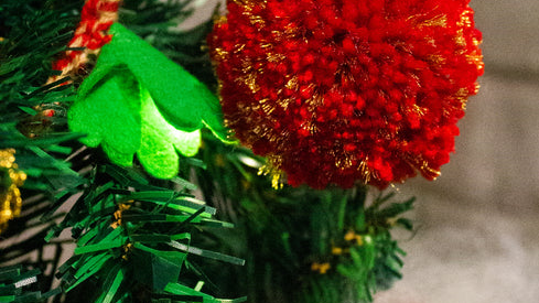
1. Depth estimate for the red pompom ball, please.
About 217 mm.
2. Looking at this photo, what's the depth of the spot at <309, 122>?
About 216 mm.
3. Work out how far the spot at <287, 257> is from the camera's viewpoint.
About 308 mm.
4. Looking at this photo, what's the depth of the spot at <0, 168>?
About 203 mm.
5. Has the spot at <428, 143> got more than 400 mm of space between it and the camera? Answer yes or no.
No.
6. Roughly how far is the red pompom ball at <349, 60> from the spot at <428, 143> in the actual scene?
About 25 mm.
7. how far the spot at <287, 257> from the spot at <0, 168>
About 123 mm.
